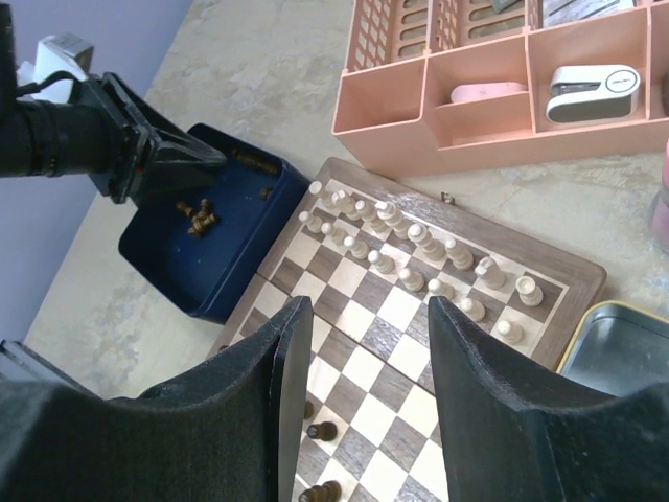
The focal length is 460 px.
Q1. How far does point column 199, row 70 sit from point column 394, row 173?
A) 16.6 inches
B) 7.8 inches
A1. A) 16.6 inches

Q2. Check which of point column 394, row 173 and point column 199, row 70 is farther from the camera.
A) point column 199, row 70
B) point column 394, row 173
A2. A) point column 199, row 70

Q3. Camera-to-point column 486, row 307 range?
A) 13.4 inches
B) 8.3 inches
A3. A) 13.4 inches

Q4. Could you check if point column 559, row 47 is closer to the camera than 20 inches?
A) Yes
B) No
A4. A) Yes

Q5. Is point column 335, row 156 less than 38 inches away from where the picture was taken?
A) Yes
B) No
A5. A) Yes

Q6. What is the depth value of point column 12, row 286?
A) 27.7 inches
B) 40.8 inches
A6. A) 27.7 inches

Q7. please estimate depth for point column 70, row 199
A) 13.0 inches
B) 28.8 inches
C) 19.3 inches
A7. B) 28.8 inches

